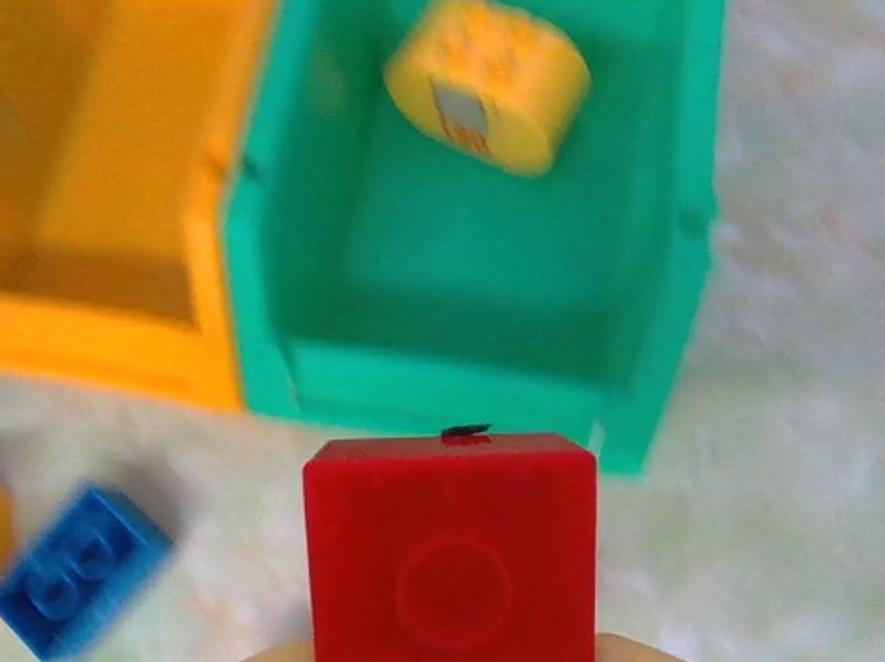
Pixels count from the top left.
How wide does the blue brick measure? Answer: 1.4 inches
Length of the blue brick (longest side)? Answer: 2.0 inches
